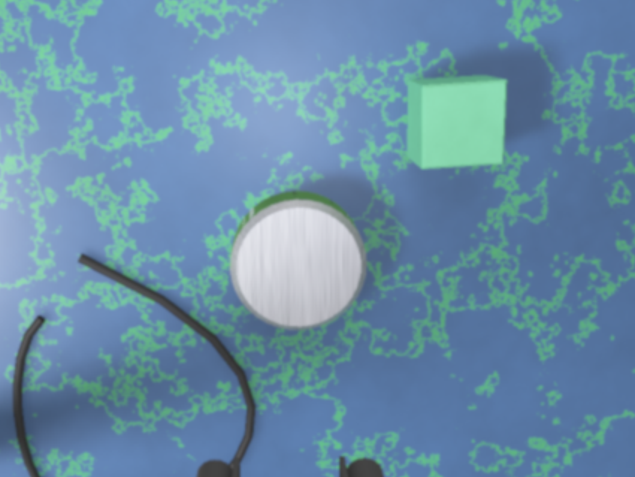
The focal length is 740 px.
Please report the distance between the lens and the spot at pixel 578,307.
about 52 centimeters
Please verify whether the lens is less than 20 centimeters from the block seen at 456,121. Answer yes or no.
no
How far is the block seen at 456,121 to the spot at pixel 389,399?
about 21 centimeters
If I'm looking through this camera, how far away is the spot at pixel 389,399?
about 53 centimeters
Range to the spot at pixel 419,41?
about 46 centimeters
